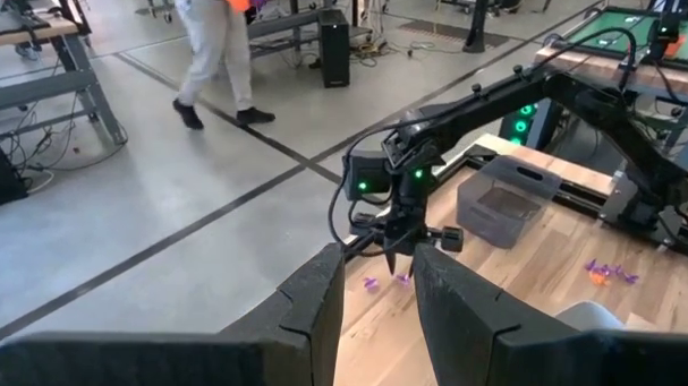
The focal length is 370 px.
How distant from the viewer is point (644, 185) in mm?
636

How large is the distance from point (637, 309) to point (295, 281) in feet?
2.335

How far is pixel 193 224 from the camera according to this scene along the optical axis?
81.43 inches

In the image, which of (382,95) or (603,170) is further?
(382,95)

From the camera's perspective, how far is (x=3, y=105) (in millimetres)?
2186

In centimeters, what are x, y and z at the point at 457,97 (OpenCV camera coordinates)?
(102.6, -86.1, 331.4)

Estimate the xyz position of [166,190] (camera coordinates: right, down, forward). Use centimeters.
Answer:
(-112.6, -1.4, 233.1)

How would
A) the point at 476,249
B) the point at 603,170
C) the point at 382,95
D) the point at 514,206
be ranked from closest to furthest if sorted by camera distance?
the point at 476,249 → the point at 514,206 → the point at 603,170 → the point at 382,95

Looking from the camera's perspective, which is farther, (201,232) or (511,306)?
(201,232)

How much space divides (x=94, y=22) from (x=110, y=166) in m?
4.332

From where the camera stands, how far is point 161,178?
95.89 inches

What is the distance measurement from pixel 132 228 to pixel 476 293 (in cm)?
232.7

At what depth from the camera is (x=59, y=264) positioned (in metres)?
1.844

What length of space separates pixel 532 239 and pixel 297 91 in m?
3.123

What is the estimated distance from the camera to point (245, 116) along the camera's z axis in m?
3.010

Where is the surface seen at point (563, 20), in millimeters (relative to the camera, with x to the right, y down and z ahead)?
(3142, -2462, 5183)

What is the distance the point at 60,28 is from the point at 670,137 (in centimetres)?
391.1

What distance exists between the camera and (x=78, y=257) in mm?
1877

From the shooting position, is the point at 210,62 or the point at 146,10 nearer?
the point at 210,62

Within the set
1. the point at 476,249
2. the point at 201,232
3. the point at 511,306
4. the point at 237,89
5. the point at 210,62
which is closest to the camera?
the point at 511,306

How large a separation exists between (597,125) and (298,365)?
622 millimetres

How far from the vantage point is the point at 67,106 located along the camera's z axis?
112.91 inches

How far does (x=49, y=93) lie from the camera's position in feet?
7.588
